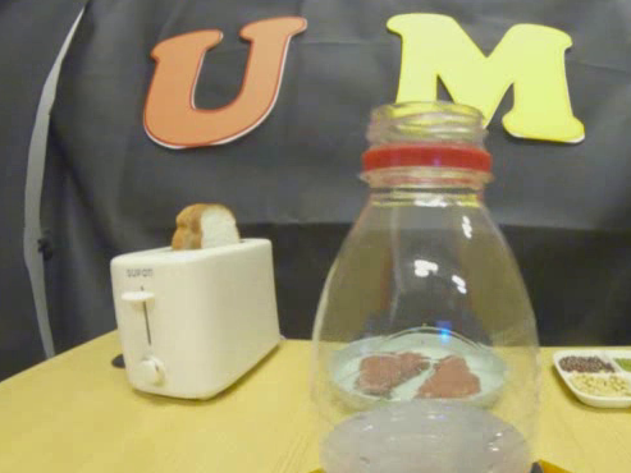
[request] What's the camera-distance offset of point 264,47 beyond point 502,329 in millimeters? Tell me briefly.
[reply] The gap is 614 mm.
[request] Estimate the camera's range to point 309,465. (in millimeters) Tell me briefly.
[reply] The depth is 263 mm.
[request] Quick one: depth of point 236,387 in millimeters? Tell me briefly.
[reply] It's about 426 mm away.
[request] From the camera's viewpoint, is point 292,339 closer in than point 469,177?
[reply] Nope
